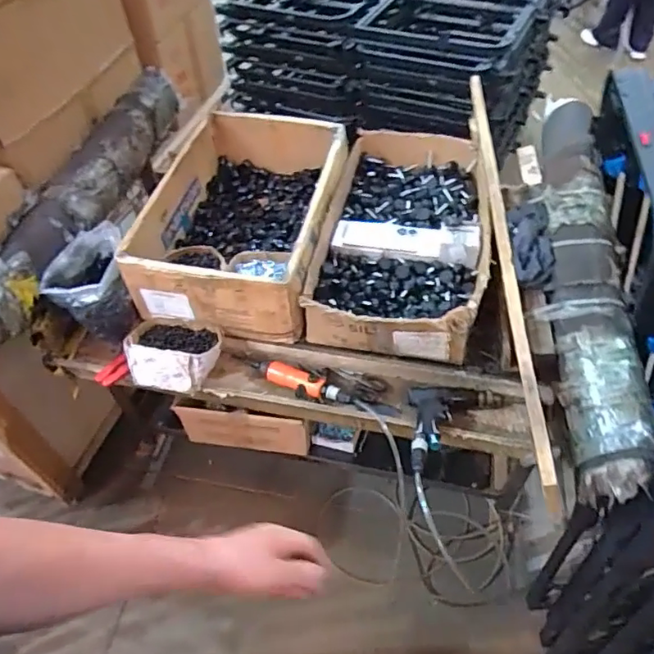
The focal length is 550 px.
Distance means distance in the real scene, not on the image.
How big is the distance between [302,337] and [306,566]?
0.550 meters

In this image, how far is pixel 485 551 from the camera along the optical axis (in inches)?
56.69

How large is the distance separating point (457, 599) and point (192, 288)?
3.395 feet

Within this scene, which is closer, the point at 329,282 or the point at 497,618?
the point at 329,282

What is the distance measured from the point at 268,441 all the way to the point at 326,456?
0.175 m

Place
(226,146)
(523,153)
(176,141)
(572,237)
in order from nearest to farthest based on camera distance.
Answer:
(572,237) → (523,153) → (226,146) → (176,141)

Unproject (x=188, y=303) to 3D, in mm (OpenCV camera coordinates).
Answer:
(-270, -45, 1060)

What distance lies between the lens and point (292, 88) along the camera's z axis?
79.97 inches

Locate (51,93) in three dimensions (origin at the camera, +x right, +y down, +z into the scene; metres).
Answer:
(-0.576, -0.487, 1.139)

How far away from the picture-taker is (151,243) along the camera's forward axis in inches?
46.74

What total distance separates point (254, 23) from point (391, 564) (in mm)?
1825

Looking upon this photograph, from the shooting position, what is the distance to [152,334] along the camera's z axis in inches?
43.51

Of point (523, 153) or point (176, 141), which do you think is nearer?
point (523, 153)

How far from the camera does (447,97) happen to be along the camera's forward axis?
5.831 ft

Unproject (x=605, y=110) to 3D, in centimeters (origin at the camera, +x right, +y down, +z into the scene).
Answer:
(53.6, -41.8, 105.0)

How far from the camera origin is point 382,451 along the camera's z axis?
1.478 metres

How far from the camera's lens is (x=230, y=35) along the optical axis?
199.8 cm

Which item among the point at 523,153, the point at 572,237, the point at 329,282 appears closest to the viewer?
the point at 572,237

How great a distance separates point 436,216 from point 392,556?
2.916ft

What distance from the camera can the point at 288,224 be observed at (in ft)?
4.189

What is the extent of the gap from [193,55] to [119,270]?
0.766m

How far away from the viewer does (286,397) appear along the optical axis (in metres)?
1.063

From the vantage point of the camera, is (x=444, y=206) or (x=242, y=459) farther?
(x=242, y=459)
